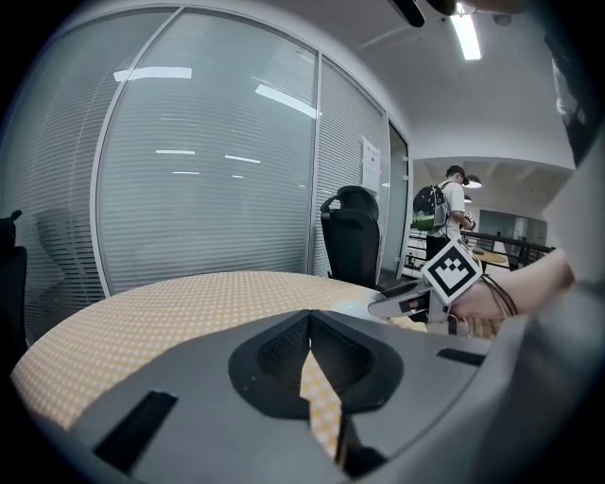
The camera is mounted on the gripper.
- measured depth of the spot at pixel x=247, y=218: 652 millimetres
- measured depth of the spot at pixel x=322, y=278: 527 millimetres
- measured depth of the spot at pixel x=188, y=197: 480 millimetres
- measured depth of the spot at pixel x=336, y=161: 914 millimetres
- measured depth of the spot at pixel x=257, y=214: 677 millimetres
